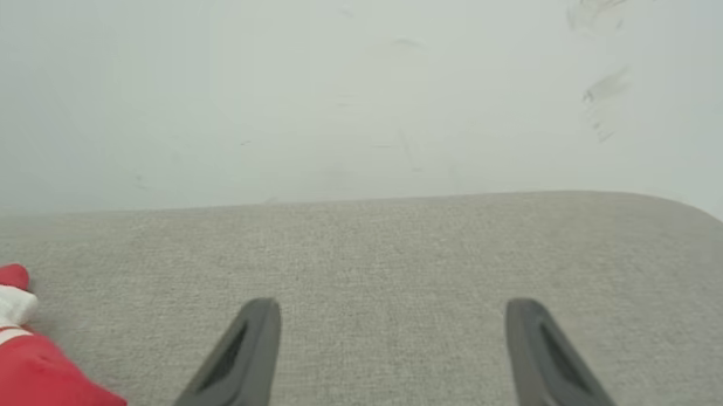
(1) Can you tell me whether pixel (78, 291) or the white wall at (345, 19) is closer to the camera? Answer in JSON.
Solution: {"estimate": "pixel (78, 291)"}
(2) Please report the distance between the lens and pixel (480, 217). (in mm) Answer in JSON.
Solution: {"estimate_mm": 388}
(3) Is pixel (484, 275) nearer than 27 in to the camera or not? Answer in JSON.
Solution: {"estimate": true}
